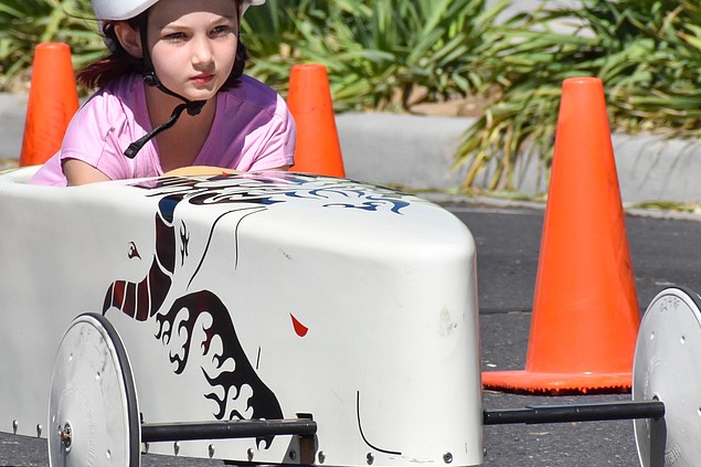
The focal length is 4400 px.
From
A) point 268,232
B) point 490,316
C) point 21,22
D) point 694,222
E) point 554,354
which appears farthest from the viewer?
point 21,22

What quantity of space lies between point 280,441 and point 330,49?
13.0m

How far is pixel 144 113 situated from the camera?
9.38 metres

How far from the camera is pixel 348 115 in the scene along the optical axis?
777 inches

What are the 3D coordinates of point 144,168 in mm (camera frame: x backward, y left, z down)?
(-9332, 438, -138)

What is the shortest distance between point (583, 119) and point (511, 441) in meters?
1.39

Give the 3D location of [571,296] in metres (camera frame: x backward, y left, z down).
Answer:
(-11.41, -0.57, 0.16)

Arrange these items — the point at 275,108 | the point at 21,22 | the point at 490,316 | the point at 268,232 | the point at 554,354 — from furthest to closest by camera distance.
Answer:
1. the point at 21,22
2. the point at 490,316
3. the point at 554,354
4. the point at 275,108
5. the point at 268,232

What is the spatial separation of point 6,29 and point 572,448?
1273cm

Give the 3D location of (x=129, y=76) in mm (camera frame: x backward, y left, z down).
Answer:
(-9379, 471, -334)

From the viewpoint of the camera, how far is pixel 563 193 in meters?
11.5

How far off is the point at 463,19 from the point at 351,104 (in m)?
0.86

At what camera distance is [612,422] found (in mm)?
10789

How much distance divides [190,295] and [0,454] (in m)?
2.03

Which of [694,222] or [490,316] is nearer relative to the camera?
[490,316]

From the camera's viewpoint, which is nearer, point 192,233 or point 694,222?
point 192,233

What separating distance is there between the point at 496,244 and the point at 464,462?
7987 millimetres

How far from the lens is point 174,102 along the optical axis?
9.40 metres

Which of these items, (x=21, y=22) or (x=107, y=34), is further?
(x=21, y=22)

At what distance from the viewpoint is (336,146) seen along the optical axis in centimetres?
1347

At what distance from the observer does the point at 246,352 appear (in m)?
8.10

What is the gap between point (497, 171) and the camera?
18.7 metres

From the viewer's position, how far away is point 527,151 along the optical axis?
18685 mm
